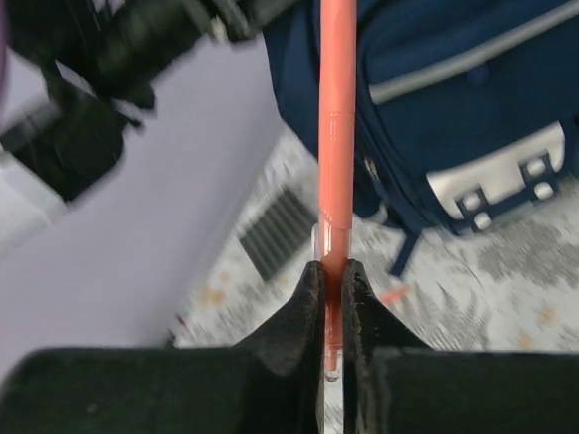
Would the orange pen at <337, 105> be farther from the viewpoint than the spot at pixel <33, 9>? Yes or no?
no
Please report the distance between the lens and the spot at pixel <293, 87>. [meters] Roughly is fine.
About 0.33 meters from the camera.
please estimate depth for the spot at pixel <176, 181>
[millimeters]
815 millimeters from the camera.
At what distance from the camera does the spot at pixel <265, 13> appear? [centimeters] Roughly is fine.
Around 29 centimeters.
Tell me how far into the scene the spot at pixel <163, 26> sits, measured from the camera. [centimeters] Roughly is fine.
It's 31 centimeters away.
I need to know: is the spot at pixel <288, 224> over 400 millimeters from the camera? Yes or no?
yes
